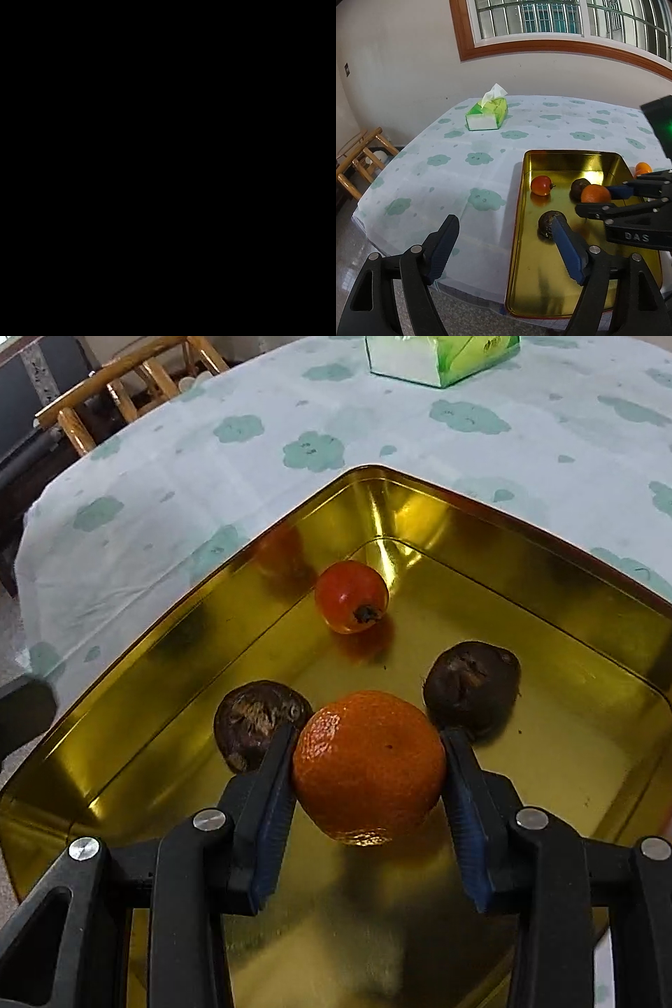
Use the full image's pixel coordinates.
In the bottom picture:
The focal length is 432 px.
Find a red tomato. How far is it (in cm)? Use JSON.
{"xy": [352, 598], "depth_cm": 17.5}
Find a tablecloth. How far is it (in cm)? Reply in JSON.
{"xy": [616, 433], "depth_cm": 26.0}
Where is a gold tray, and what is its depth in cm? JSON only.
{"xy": [616, 587], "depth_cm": 13.3}
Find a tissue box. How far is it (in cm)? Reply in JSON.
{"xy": [444, 338], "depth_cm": 29.7}
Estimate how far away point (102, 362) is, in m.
1.801
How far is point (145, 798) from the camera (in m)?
0.161
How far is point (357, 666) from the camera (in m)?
0.184
